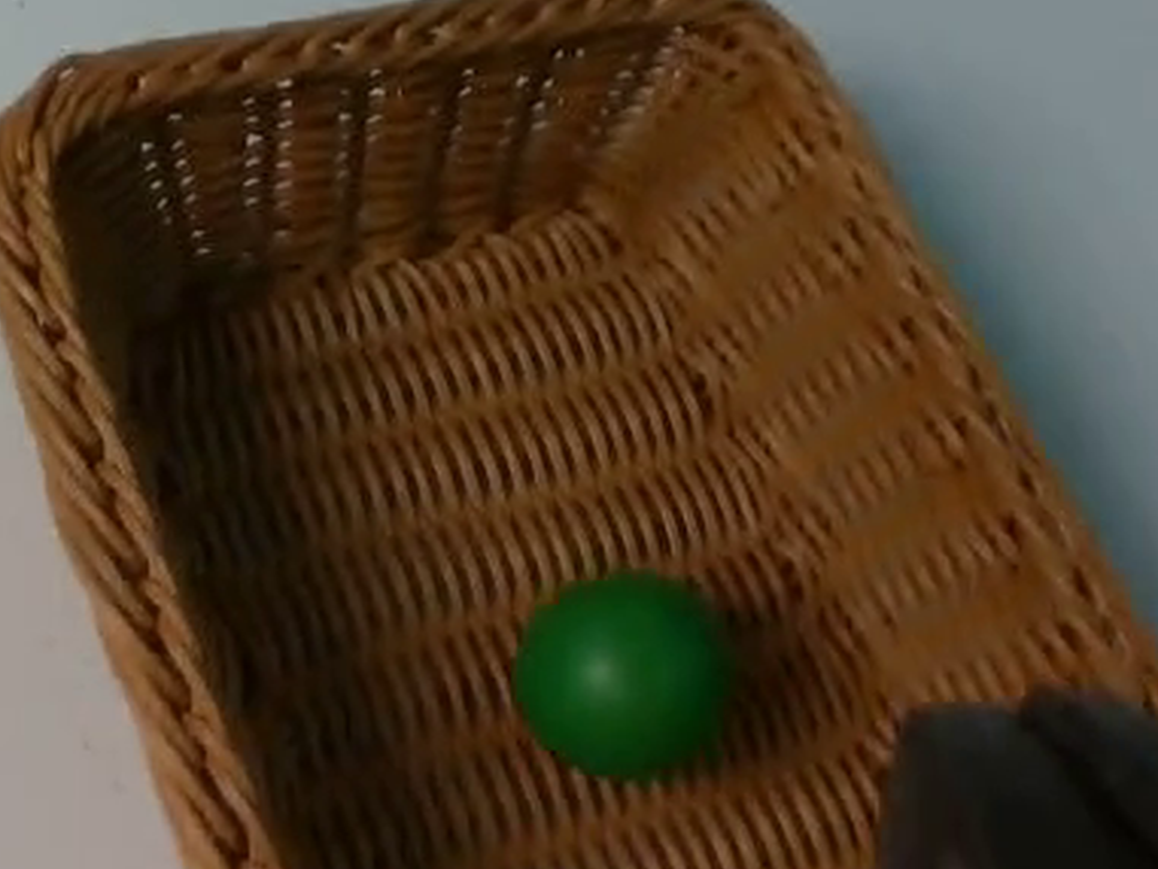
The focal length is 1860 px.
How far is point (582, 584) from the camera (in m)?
0.391
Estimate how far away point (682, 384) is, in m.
0.446
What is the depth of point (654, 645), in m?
0.371
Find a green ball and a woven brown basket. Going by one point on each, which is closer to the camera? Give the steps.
Green ball: at (624, 673), depth ≈ 36.8 cm
Woven brown basket: at (427, 311), depth ≈ 44.3 cm
Compare the depths: 36.8 < 44.3
Answer: green ball
